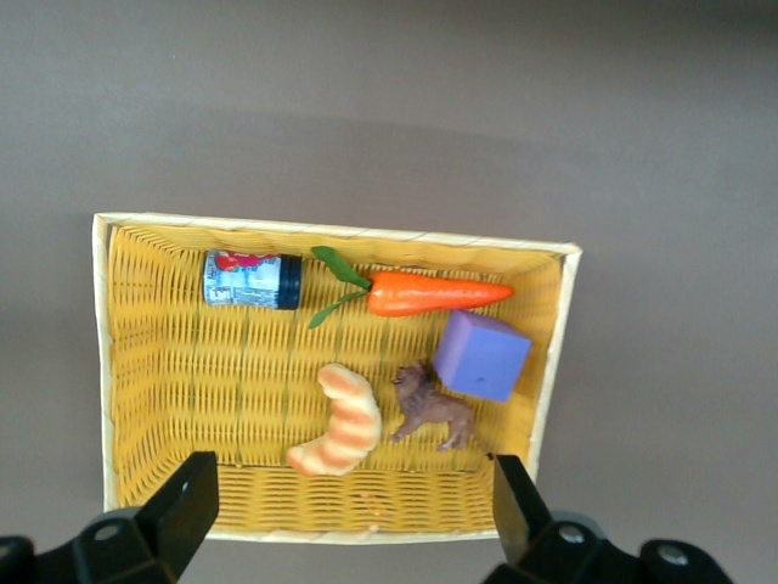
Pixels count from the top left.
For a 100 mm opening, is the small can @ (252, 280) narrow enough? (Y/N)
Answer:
Y.
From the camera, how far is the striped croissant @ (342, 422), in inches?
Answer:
17.4 in.
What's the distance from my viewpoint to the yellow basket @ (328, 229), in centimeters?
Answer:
36.9 cm.
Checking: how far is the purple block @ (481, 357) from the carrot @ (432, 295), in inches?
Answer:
2.8 in.
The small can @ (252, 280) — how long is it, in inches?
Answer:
3.1 in.
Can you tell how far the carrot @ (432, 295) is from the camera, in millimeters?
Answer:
426 mm.
